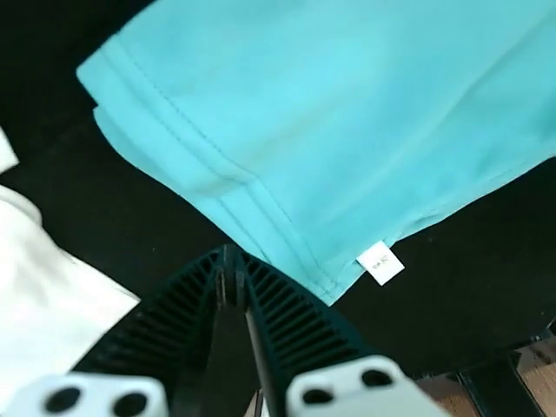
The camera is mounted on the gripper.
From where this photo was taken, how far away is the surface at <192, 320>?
3.8 inches
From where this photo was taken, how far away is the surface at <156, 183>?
7.3 inches
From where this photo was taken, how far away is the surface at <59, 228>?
7.5 inches
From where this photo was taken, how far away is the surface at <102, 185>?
7.3 inches
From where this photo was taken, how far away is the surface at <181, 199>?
7.5 inches
